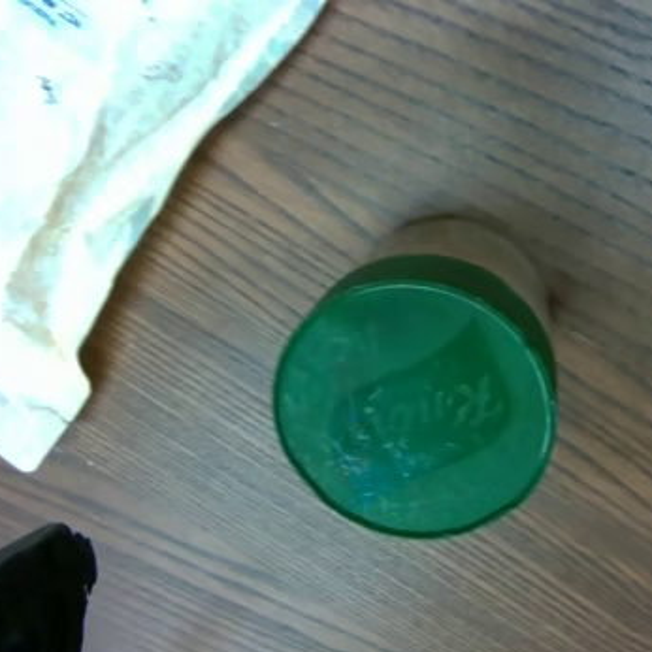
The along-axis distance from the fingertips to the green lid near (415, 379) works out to 5 cm.
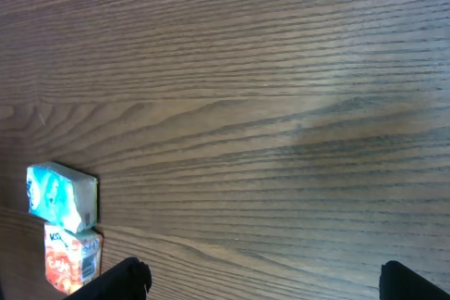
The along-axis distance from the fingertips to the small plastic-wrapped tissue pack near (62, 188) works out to 17 cm.
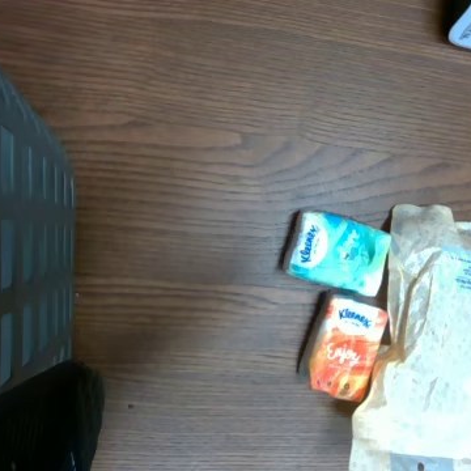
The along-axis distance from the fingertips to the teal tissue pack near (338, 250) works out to 22 cm.
